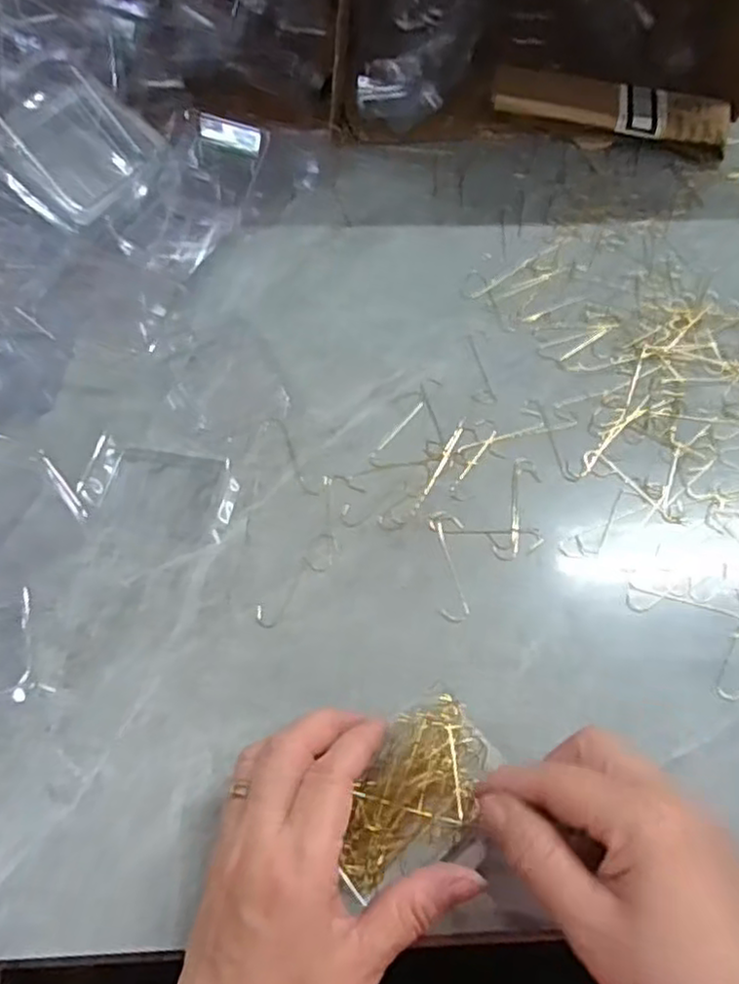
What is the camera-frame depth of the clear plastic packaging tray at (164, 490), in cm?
40.5
